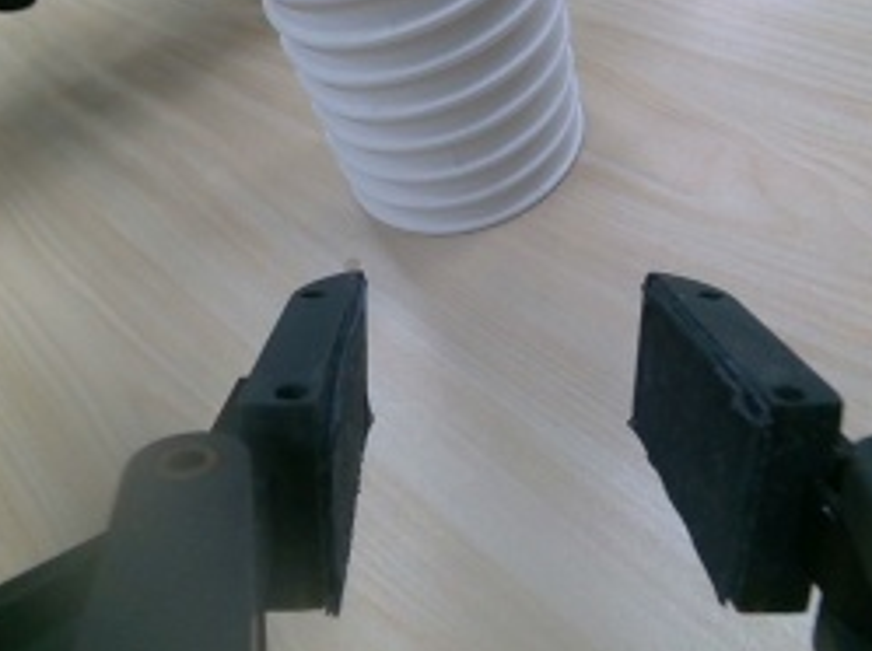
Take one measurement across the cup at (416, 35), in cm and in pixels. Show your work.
Actual size ~ 8.1 cm
Edges: (289, 55), (566, 13)
Size in pixels = sqrt((566 - 289)**2 + (55 - 13)**2) = 280 px
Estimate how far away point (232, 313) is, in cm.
25.9
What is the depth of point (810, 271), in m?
0.21
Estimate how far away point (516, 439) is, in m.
0.20
